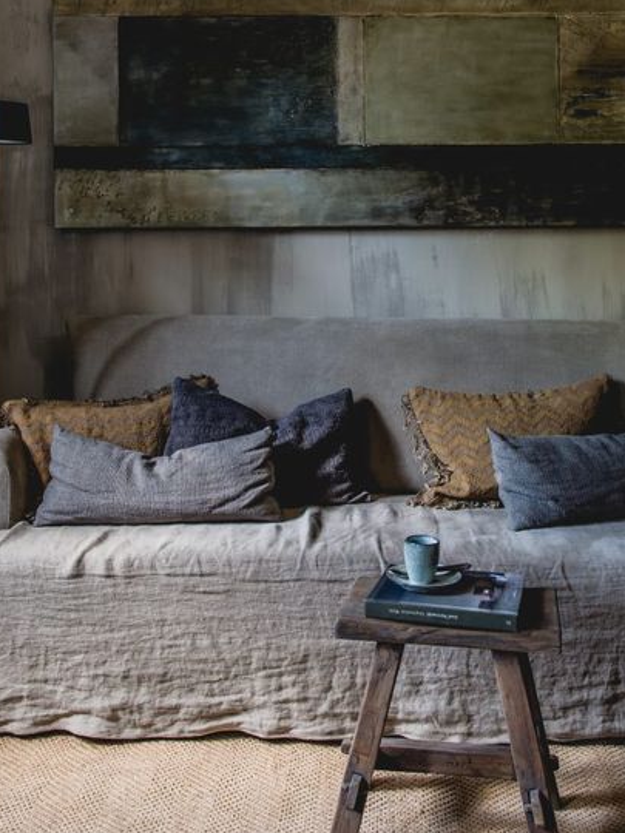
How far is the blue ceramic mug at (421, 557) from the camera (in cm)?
187.7
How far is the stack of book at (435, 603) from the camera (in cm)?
180.2
